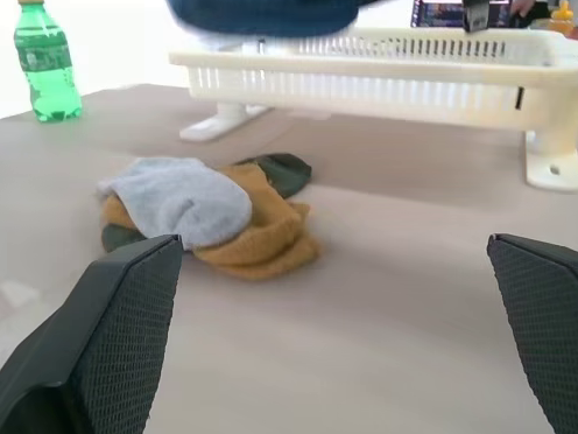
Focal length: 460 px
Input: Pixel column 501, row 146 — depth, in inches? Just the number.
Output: 20
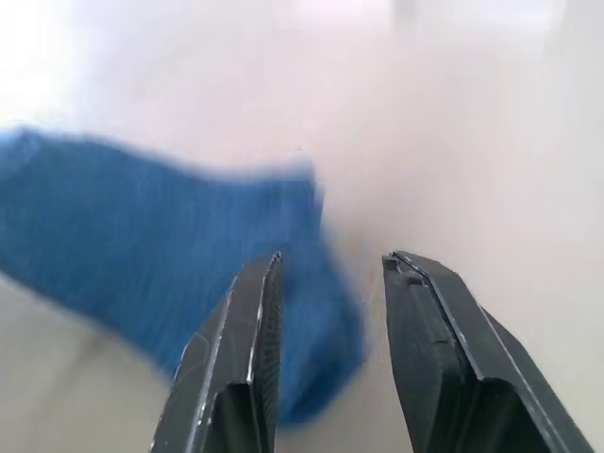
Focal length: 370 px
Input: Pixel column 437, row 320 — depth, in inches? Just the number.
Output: 3
